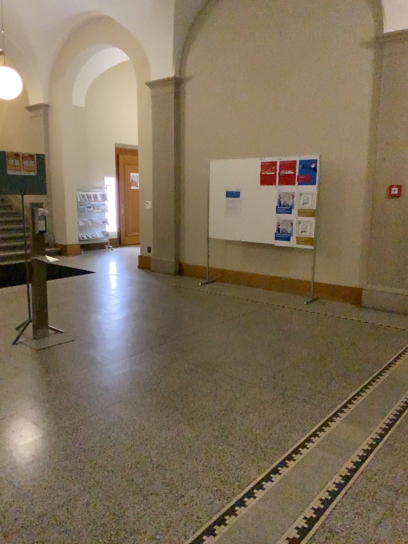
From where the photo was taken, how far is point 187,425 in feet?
9.36

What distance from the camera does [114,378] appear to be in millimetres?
3531

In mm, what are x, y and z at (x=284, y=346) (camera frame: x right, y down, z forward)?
(778, 766, 4297)

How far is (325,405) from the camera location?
312cm

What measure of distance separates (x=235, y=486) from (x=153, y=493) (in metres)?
0.41

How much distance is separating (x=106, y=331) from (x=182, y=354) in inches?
39.5

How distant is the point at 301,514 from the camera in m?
2.07

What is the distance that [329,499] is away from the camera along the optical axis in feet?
7.15

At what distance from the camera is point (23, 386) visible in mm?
3365

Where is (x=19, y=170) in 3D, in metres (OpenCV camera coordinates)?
(-1.78, -0.93, 4.36)

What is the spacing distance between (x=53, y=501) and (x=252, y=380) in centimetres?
179

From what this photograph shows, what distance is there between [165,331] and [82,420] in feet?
6.09

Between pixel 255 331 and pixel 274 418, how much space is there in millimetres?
1812

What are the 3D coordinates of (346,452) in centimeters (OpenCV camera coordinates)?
(81, 106, 256)

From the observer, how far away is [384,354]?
4.07 m

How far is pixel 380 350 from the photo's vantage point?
13.7 feet

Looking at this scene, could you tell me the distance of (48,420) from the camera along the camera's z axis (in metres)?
2.87

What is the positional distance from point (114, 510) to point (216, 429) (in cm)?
88
